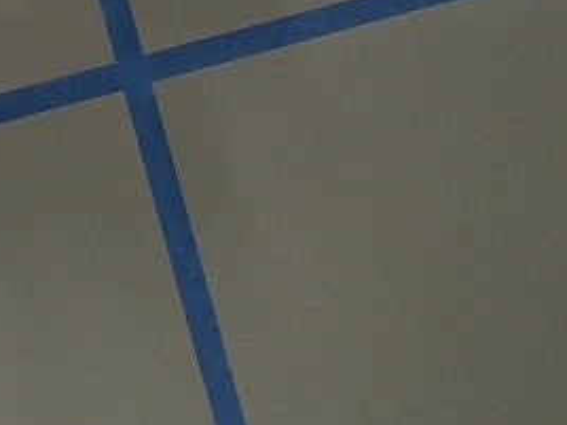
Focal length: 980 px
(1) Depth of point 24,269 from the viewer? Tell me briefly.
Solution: 33.2 centimeters.
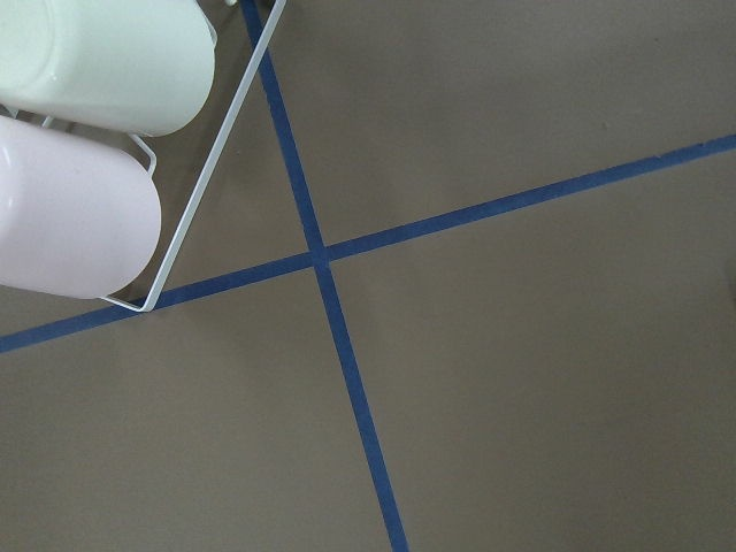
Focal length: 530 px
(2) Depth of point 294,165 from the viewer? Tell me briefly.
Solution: 34.5 centimeters.
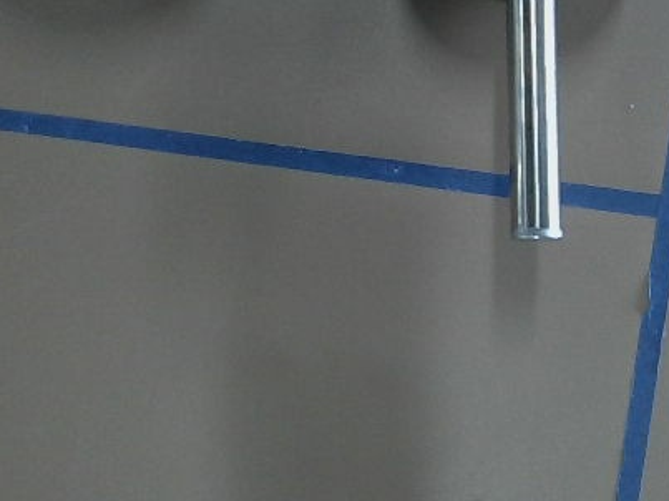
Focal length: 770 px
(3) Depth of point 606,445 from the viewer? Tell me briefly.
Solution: 32.4 centimeters.
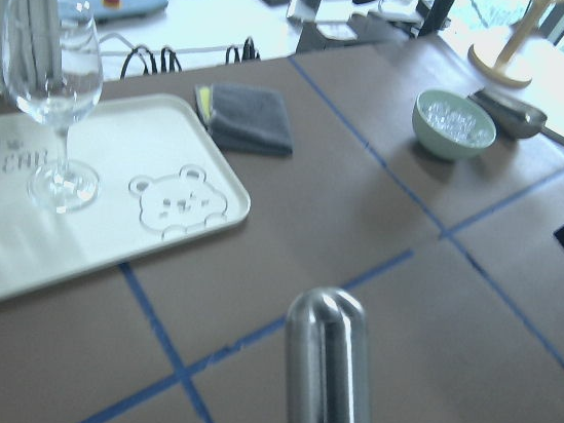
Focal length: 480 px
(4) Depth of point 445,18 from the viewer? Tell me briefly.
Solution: 110.9 centimeters.
